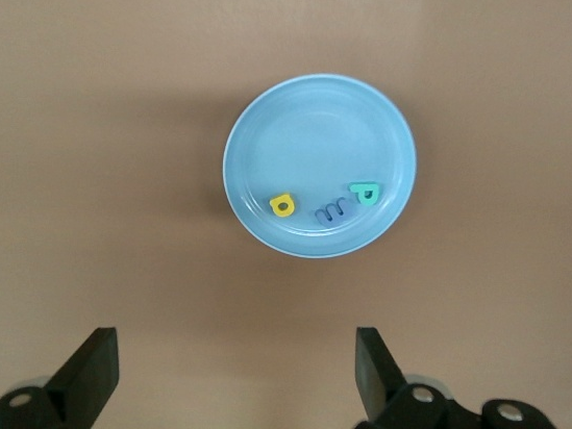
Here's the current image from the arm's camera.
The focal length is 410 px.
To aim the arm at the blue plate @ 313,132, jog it 6.1 cm to the right and 9.2 cm up.
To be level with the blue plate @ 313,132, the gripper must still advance 26.7 cm.
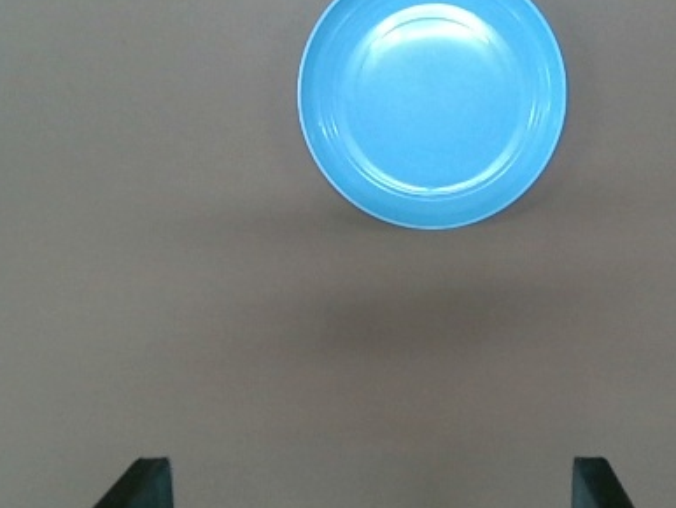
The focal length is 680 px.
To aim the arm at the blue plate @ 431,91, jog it 2.1 cm to the right and 12.5 cm up.
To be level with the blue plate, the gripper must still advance 36.4 cm.
